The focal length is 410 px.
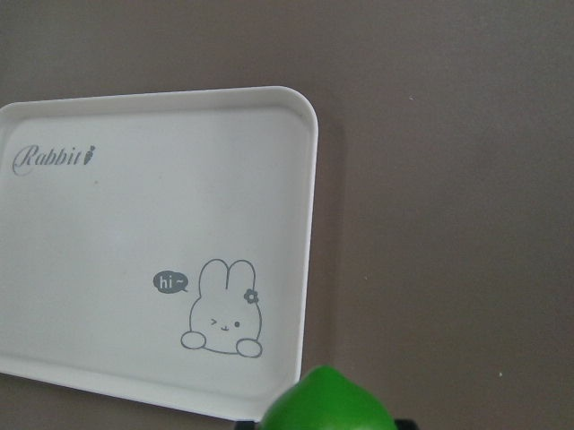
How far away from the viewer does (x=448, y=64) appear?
0.270 meters

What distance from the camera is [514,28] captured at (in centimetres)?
26.2

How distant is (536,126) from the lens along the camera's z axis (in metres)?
0.248

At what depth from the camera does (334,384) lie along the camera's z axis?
159mm

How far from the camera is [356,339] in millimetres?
256

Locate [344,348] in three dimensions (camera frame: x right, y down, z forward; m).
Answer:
(0.035, 0.084, 0.257)

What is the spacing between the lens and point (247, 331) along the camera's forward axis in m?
0.276

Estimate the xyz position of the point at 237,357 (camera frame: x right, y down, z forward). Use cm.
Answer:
(-3.4, 9.6, 27.4)

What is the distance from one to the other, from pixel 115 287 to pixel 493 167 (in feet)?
0.900

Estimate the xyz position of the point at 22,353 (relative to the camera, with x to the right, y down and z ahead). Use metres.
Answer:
(-0.209, 0.110, 0.325)

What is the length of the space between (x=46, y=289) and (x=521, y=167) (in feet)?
1.159

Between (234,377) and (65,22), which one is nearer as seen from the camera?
(234,377)

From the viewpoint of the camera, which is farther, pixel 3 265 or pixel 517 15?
pixel 3 265

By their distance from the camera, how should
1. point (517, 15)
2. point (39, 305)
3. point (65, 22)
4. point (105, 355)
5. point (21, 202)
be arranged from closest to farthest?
point (517, 15) → point (105, 355) → point (39, 305) → point (21, 202) → point (65, 22)

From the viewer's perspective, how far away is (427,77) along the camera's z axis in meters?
0.272

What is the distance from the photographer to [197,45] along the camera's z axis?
0.331m

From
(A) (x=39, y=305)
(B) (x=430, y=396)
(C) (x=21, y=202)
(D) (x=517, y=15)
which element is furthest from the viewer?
(C) (x=21, y=202)

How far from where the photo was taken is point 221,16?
33.0cm

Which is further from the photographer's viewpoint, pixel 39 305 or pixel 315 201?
pixel 39 305

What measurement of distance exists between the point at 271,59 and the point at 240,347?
0.207 m

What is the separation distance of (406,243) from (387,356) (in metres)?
0.069

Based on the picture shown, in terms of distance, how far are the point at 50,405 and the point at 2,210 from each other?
17.0 cm

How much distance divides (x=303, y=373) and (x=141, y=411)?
0.397 ft
